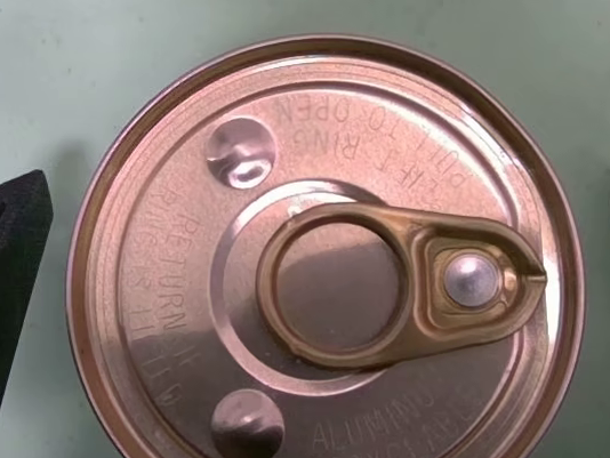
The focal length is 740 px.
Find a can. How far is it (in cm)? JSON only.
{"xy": [329, 274], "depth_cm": 9.0}
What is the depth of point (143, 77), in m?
0.137
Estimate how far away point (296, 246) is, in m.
0.090
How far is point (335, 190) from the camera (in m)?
0.093
